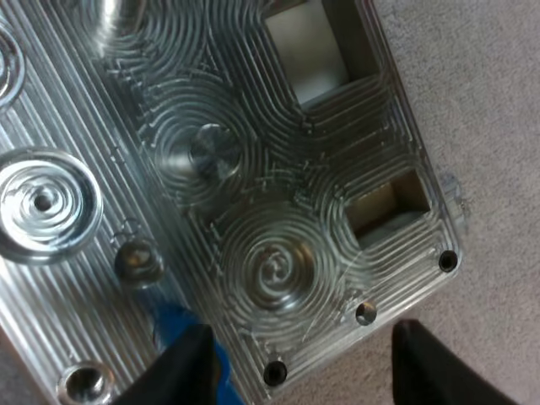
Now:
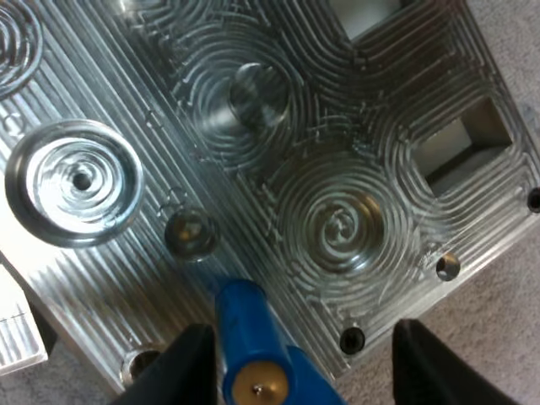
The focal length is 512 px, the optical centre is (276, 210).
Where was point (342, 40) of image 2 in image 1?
[293, 106]
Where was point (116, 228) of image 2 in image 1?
[69, 249]
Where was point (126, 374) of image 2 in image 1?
[61, 388]
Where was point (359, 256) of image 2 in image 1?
[289, 296]
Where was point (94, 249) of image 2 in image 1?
[46, 267]
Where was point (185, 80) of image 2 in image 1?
[151, 124]
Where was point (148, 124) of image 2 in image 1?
[113, 158]
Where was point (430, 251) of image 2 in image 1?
[352, 297]
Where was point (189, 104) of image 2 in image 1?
[152, 145]
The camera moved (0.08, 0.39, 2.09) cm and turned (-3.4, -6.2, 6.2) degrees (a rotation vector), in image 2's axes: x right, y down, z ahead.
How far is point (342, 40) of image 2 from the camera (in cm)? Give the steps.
Same point in image 1: (293, 106)
Lens distortion: small
Without the rotation = (293, 106) rotated by (3.4, 6.2, -6.2) degrees = (336, 69)
Parallax in y = 69 - 40 = 29 px
Pixels from centre = 69 - 210 = -141 px
Depth = (focal length * move down - pixels from centre * move ahead) / parallax = (512 * 0.39 - (-141) * 2.09) / 29 = (199.68 - (-294.69)) / 29 = 494.37 / 29 = 17.0 cm
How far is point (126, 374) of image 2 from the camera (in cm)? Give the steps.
Same point in image 1: (61, 388)
Lens distortion: small
Without the rotation = (61, 388) rotated by (3.4, 6.2, -6.2) degrees = (144, 367)
Parallax in x = 144 - 126 = 18 px
Pixels from centre = 144 - 276 = -132 px
Depth = (focal length * move right - pixels from centre * move ahead) / parallax = (512 * 0.08 - (-132) * 2.09) / 18 = (40.96 - (-275.88)) / 18 = 316.84 / 18 = 17.6 cm
